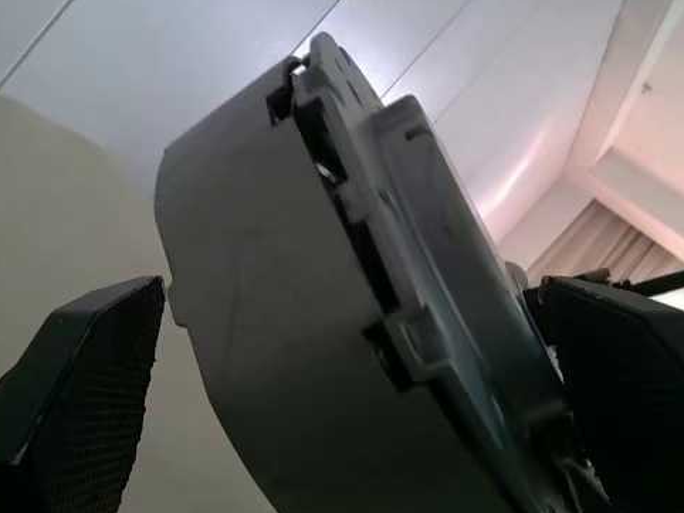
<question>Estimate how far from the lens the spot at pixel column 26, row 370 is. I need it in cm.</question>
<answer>About 6.4 centimeters</answer>
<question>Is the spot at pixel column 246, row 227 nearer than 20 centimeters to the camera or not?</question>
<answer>Yep</answer>
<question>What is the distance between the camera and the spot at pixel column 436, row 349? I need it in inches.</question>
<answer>About 3.0 inches</answer>
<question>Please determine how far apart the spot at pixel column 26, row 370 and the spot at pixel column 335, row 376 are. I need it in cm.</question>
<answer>About 4.0 centimeters</answer>
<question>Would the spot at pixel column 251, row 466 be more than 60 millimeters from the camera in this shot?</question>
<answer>Yep</answer>
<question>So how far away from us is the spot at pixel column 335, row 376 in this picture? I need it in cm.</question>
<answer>About 7.8 centimeters</answer>
